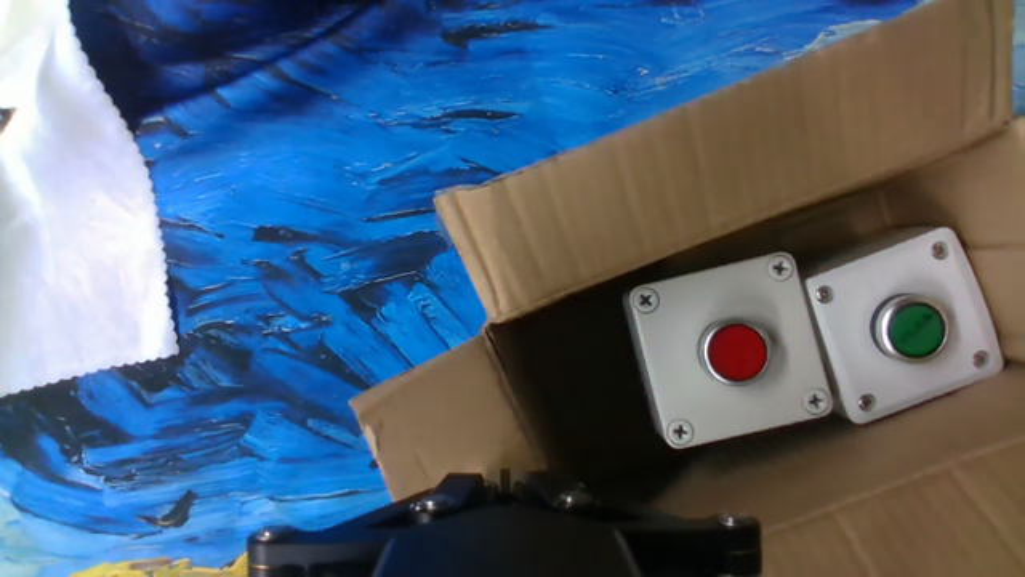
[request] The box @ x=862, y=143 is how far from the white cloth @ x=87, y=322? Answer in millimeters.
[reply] 427 mm
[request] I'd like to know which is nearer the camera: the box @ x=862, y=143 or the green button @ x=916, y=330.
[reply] the box
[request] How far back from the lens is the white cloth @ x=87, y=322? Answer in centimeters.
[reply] 43.7 cm
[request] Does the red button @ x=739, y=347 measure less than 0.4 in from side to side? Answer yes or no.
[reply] no
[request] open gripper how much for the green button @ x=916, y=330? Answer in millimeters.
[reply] 24 mm
